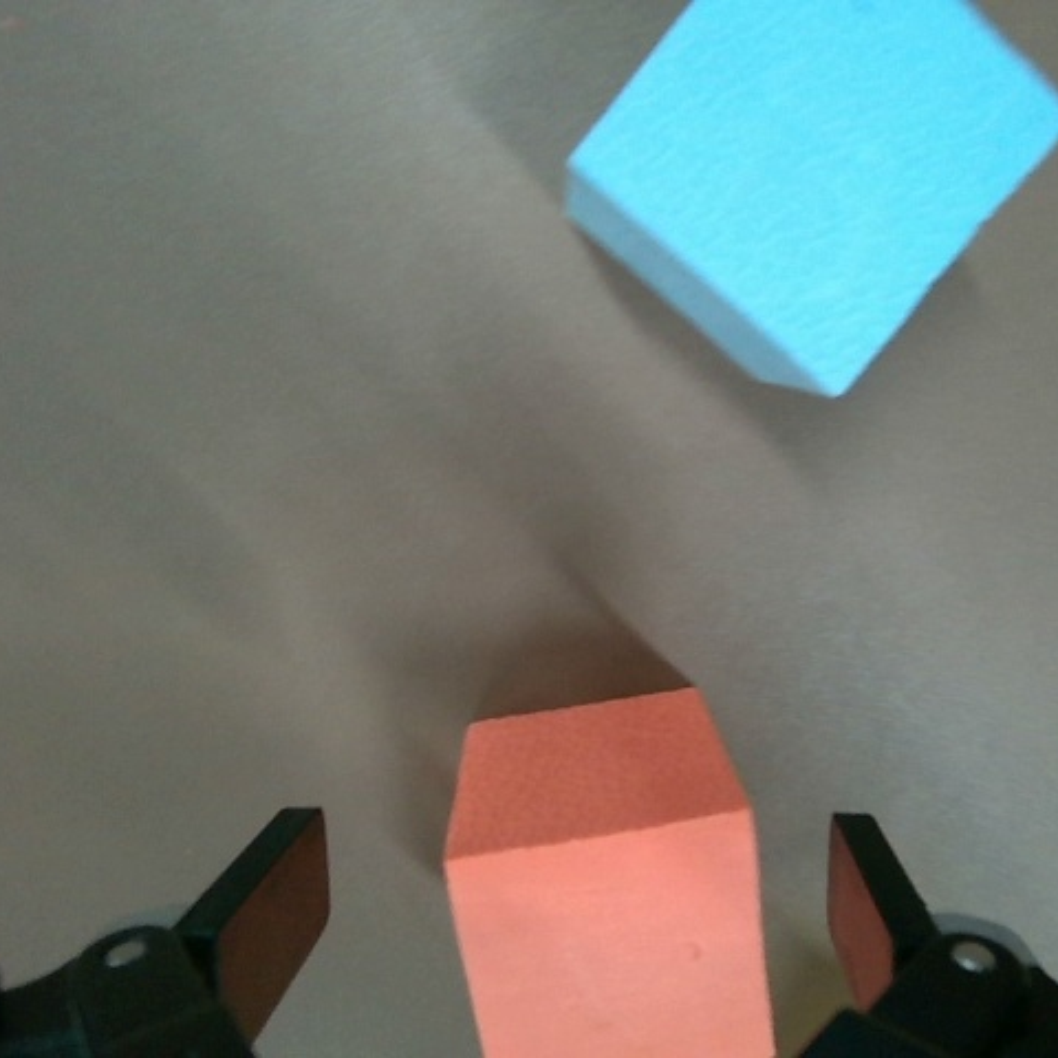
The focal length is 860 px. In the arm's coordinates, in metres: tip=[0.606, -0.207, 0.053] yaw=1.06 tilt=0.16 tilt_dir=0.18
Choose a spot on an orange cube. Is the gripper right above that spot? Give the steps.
Orange cube: at (605, 882)
Where the gripper would land: (576, 854)
Offset right in the image ≈ 0.005 m
Offset up in the image ≈ -0.006 m
Image right, in the arm's axes = (cos(yaw), sin(yaw)) = (cos(1.06), sin(1.06)) = (0.489, 0.872)
Image up, in the arm's axes = (-sin(yaw), cos(yaw)) = (-0.872, 0.489)
Move = offset right × image right + offset up × image up = 0.005 × (0.489, 0.872) + (-0.006) × (-0.872, 0.489) = (0.008, 0.001) m
Target = tip + move = (0.606, -0.207) + (0.008, 0.001) = (0.614, -0.206) m
Length of the move = √(0.008² + 0.001²) = 0.008 m
Lined up (within 0.02 m)? 0.008 < 0.02, so yes
